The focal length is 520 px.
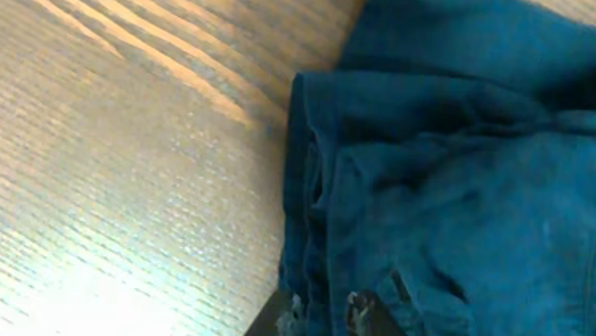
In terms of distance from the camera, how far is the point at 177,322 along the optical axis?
0.807 feet

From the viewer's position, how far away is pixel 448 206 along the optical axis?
0.247 metres

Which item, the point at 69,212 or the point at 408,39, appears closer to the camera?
the point at 69,212

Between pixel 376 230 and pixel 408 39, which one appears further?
pixel 408 39

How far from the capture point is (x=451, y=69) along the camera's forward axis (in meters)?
0.270

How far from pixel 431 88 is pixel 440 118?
0.016 meters

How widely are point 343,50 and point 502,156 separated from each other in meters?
0.096

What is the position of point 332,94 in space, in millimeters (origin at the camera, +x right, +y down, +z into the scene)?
(17, -37, 257)

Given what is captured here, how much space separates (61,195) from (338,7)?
163mm

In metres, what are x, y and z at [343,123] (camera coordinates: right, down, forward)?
(0.023, -0.022, 0.256)

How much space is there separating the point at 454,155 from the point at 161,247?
0.481ft

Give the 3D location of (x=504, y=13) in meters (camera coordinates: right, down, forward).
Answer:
(0.115, -0.086, 0.277)

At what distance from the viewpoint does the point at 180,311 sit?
24.6cm

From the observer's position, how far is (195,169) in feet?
0.825

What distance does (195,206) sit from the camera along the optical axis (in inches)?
9.86

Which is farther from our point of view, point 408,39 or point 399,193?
point 408,39

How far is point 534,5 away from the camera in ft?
0.927

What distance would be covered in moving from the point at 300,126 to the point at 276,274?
2.85 inches

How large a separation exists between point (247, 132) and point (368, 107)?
6.2 cm

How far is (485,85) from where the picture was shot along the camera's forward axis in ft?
0.877

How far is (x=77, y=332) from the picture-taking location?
240 millimetres
